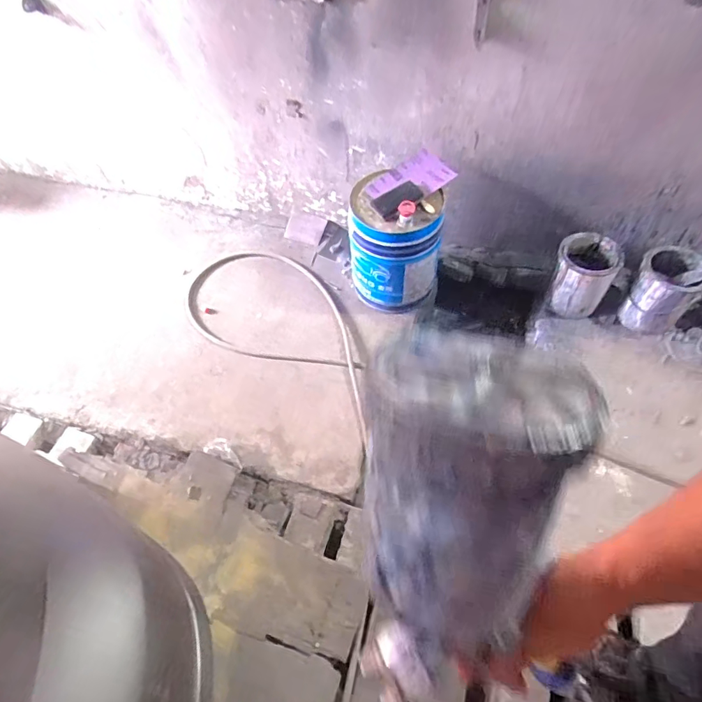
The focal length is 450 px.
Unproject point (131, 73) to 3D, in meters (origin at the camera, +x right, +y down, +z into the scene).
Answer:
(-0.713, -0.904, 1.479)

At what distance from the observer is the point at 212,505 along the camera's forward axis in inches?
45.78

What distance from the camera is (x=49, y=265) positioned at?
1.968 m

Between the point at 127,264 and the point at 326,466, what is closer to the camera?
the point at 326,466

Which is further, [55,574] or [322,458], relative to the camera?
[322,458]

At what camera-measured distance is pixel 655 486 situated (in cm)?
111.2

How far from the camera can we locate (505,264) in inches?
62.86

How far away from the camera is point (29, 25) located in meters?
1.449

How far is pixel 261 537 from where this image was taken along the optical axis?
111.8cm

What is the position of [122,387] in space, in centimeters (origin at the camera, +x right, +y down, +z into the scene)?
(-71.4, 11.5, 142.4)

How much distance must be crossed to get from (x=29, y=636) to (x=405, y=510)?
0.421 meters

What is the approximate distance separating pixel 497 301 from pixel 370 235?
2.184ft

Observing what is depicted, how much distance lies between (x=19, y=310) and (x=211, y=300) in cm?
83.1

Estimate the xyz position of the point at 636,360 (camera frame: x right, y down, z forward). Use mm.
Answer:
(830, 27, 1321)

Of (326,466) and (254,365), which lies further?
(254,365)

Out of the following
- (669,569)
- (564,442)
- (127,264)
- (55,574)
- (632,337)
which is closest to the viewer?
(564,442)

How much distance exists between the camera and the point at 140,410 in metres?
1.378

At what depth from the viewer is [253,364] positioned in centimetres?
140.8

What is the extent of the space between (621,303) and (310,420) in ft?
3.251

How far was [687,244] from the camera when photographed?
1.355 meters

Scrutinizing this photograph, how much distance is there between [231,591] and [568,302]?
1.231 metres

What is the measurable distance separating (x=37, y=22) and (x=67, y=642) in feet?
5.889

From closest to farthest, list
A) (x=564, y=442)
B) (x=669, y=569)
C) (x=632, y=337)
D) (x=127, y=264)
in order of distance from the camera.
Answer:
(x=564, y=442), (x=669, y=569), (x=632, y=337), (x=127, y=264)
